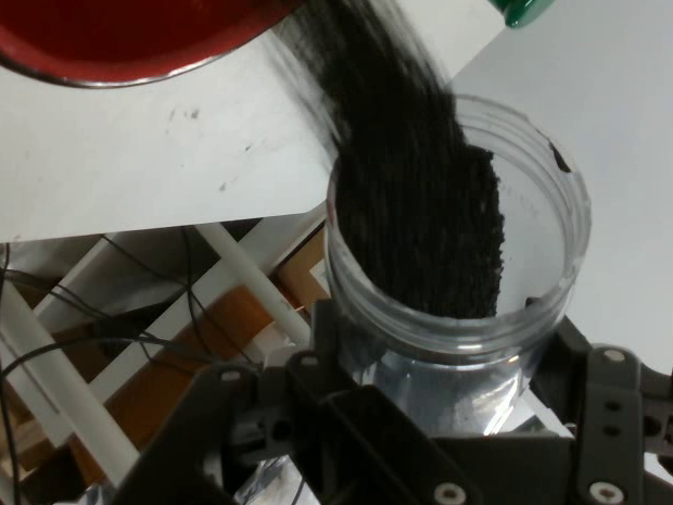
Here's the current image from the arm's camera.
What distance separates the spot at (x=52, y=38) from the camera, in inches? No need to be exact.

7

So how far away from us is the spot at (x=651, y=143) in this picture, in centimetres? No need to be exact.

83

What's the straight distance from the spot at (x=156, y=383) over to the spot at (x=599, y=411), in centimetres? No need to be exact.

120

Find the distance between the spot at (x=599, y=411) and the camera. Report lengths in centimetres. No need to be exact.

12

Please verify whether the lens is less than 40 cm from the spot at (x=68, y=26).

Yes.

